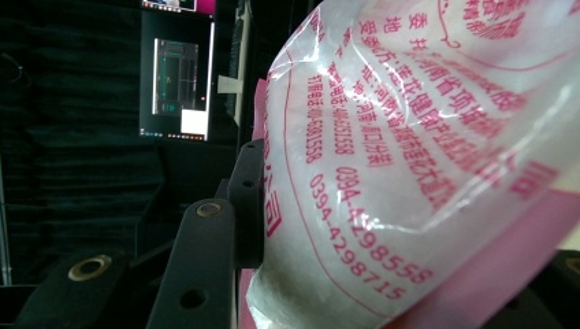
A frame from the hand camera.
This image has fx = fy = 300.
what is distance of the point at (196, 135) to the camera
I'd say 183 centimetres.
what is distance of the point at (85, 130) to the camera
I'd say 202 centimetres.
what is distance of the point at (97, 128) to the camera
I'd say 202 centimetres.
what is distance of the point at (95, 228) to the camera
I'd say 215 centimetres.
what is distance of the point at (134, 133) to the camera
I'd say 206 centimetres.
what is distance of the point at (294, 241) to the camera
I'd say 7 centimetres.
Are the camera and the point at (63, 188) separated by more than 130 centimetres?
Yep
